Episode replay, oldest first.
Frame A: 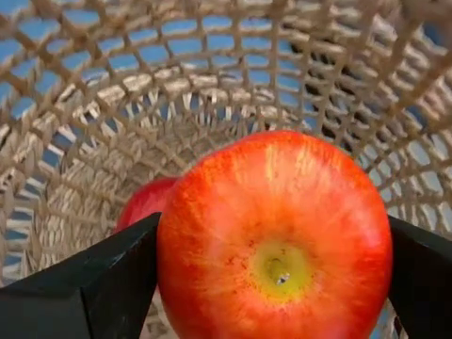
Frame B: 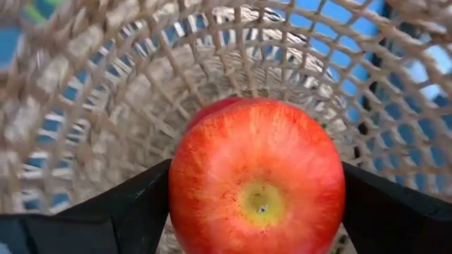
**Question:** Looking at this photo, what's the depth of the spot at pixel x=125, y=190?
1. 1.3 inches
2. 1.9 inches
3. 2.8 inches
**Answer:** 3

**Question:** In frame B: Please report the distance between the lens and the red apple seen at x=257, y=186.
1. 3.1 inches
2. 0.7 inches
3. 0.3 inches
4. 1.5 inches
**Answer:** 1

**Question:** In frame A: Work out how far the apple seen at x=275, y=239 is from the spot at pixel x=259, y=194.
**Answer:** 0.5 inches

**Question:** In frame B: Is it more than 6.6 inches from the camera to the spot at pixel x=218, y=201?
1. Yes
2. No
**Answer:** 2

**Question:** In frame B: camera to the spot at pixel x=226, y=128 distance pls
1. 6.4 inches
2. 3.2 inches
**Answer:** 2

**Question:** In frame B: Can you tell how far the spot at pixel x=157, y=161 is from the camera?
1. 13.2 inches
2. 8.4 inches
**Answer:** 2

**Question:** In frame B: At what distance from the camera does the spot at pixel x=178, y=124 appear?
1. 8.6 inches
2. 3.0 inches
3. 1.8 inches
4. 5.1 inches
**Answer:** 1

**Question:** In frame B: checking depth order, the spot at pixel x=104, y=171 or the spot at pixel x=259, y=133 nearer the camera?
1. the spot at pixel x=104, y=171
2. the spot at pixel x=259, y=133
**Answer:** 2

